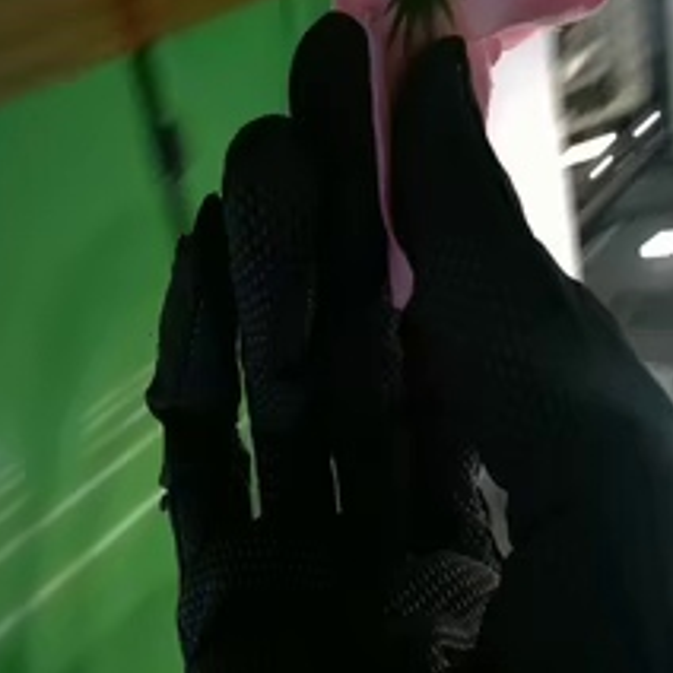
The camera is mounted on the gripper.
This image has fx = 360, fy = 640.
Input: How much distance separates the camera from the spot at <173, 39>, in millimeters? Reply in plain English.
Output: From the lens, the spot at <173, 39> is about 401mm away.
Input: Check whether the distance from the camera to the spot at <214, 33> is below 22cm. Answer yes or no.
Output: no
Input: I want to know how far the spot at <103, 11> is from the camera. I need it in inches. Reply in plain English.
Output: The distance from the camera to the spot at <103, 11> is 12.1in.
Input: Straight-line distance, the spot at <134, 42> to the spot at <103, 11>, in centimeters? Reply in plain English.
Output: The direct distance between the spot at <134, 42> and the spot at <103, 11> works out to 6.5cm.
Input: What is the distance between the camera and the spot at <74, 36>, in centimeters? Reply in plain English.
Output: The camera sees the spot at <74, 36> at a depth of 31.1cm.
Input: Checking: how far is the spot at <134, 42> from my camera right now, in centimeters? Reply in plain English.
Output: The camera is separated from the spot at <134, 42> by 37.0cm.
